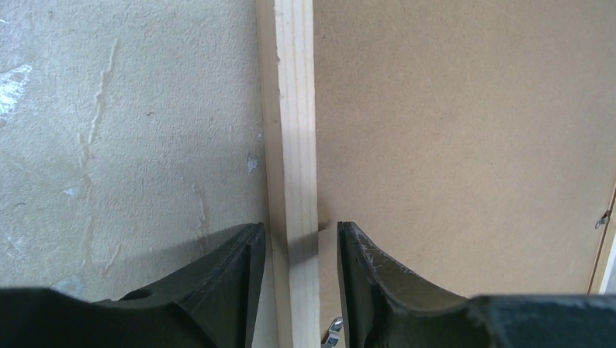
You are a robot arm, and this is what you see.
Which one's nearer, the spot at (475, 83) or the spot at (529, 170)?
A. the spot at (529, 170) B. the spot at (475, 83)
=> B
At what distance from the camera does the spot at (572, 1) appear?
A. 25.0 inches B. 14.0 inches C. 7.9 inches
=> C
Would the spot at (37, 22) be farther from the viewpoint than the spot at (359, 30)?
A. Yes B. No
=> B
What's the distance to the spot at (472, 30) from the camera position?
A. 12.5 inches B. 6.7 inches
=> B
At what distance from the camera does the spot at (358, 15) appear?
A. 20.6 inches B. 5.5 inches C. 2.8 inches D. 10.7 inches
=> B
